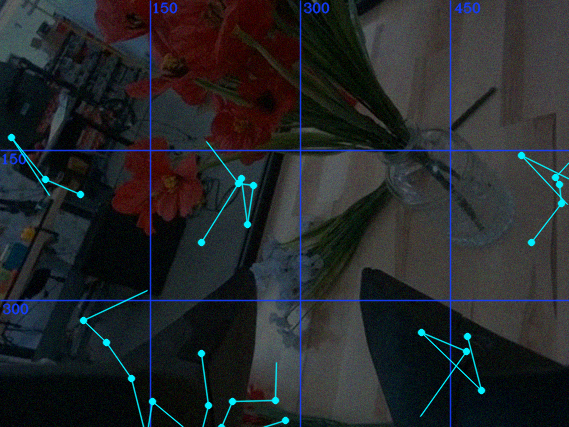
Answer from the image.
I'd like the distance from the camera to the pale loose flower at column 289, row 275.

Roughly 1.4 ft.

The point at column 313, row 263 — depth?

Roughly 1.4 ft.

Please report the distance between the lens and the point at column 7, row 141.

Roughly 8.8 ft.

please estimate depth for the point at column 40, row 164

Roughly 9.5 ft.

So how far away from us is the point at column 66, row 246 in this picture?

Roughly 9.4 ft.

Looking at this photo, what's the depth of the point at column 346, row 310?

Roughly 1.3 ft.

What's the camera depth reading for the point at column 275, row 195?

Roughly 1.9 ft.

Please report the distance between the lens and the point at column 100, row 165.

Roughly 11.8 ft.

